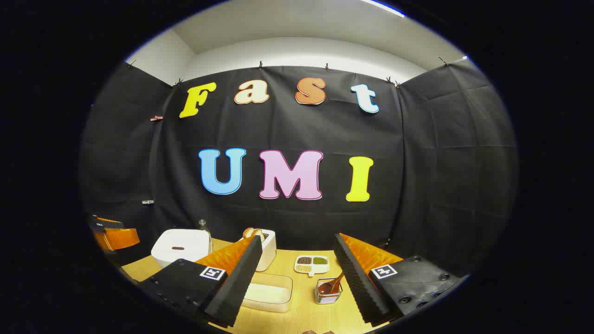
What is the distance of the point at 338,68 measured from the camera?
87.1 cm

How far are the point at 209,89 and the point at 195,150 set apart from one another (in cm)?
50.4

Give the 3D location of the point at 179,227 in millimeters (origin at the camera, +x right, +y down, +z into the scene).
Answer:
(-822, 447, 724)

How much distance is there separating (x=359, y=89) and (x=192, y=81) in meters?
1.250

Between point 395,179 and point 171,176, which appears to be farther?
point 395,179

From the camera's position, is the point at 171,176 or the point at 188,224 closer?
the point at 171,176

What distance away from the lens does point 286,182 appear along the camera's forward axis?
827 millimetres

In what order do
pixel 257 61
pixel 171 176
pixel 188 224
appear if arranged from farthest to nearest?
1. pixel 257 61
2. pixel 188 224
3. pixel 171 176

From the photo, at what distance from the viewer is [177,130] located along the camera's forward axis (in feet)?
2.369

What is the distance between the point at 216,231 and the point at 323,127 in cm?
100.8

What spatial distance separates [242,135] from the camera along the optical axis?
808mm

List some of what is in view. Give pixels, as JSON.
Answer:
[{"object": "white wall", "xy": [301, 50]}]

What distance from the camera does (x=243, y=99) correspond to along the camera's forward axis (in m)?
0.799

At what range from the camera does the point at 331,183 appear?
0.834 meters

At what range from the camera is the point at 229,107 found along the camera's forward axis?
2.599ft

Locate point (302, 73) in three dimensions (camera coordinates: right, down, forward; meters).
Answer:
(0.040, -0.761, 0.825)

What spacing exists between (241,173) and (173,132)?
60.1 cm

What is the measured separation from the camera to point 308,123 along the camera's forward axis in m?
0.828
